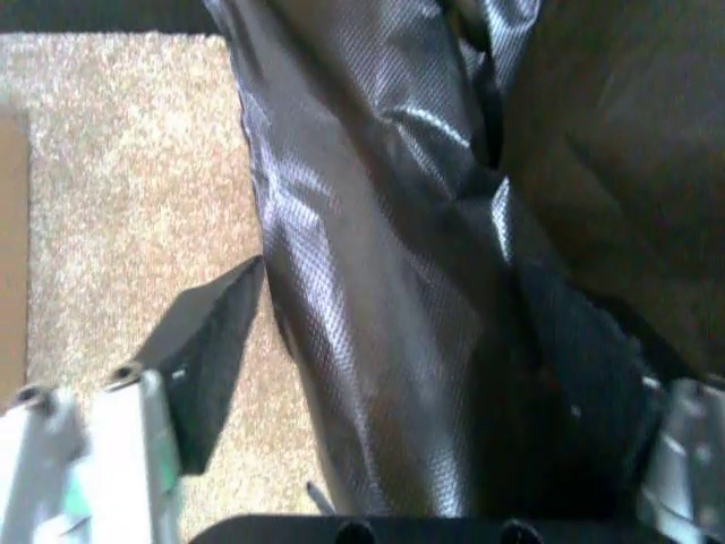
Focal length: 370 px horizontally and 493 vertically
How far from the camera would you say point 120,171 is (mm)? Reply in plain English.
Estimated at 344mm.
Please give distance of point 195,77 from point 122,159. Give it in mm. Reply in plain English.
That's roughly 94mm.
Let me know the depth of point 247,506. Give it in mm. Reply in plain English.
313mm from the camera.
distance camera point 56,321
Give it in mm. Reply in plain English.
Its depth is about 308mm.
